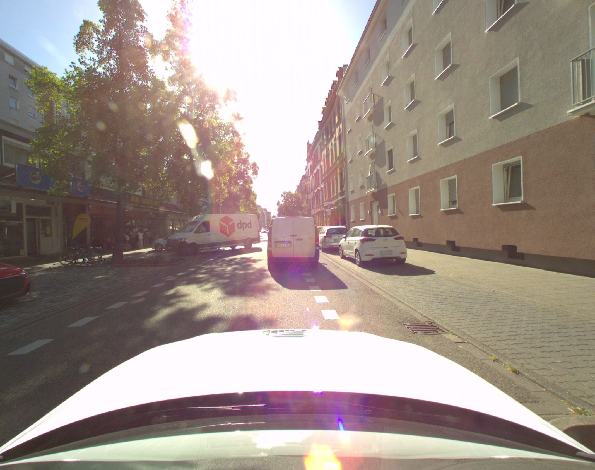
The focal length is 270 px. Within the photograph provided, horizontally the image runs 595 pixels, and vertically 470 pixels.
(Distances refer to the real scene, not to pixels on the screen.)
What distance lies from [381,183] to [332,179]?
1722cm

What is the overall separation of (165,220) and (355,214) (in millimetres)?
23367

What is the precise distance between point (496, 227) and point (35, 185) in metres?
19.7

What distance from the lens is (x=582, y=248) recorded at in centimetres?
682

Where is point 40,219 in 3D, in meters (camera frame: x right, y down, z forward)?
(-15.62, -0.92, 15.42)

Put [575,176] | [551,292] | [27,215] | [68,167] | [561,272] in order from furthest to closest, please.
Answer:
[27,215]
[68,167]
[561,272]
[575,176]
[551,292]

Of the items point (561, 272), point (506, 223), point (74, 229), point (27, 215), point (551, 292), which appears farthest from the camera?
point (74, 229)

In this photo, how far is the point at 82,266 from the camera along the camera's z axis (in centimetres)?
1139

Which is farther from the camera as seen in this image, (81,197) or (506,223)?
(81,197)

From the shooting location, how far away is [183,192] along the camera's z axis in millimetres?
21382

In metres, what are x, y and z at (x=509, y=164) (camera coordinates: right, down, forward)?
(6.72, -2.25, 9.05)

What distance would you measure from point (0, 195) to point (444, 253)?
21292mm

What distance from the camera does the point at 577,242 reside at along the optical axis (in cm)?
692

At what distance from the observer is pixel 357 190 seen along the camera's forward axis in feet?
79.7

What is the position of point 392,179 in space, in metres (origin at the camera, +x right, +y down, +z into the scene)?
(5.76, -3.42, 17.00)

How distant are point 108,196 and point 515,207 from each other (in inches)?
1015

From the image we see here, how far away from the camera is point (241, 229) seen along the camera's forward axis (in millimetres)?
19138

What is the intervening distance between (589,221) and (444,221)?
541 cm

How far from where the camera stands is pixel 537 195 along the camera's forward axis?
25.7 ft

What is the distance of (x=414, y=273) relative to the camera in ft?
27.1

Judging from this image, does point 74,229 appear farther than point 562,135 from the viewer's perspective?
Yes

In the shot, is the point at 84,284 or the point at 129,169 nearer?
the point at 84,284

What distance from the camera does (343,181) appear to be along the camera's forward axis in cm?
2897
